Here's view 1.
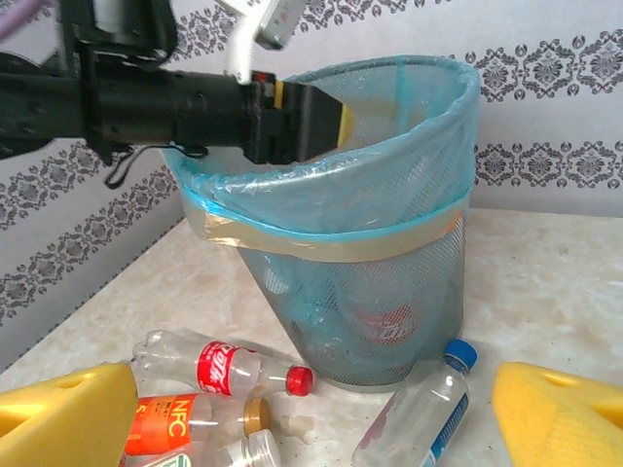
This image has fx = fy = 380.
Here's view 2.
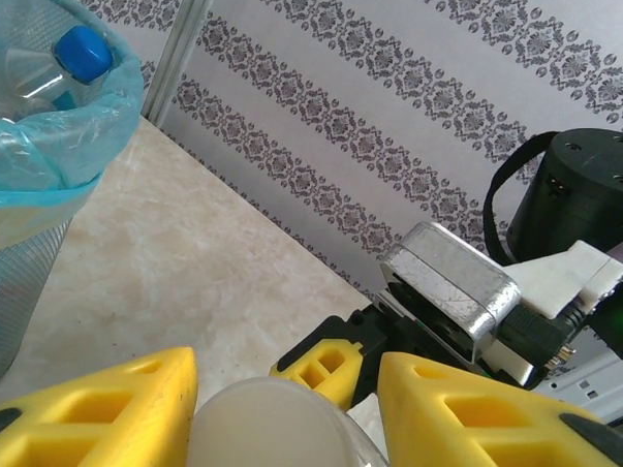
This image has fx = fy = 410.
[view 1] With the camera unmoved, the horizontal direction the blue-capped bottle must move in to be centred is left.
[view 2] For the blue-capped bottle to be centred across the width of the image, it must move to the right.
